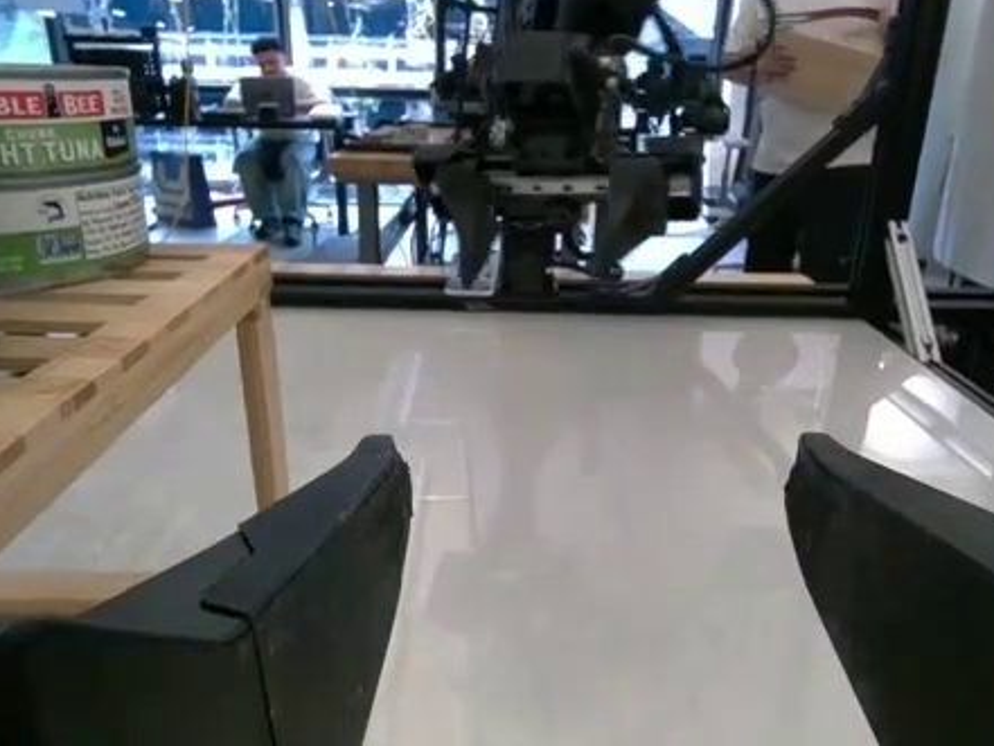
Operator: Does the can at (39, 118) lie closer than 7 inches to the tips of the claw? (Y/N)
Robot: N.
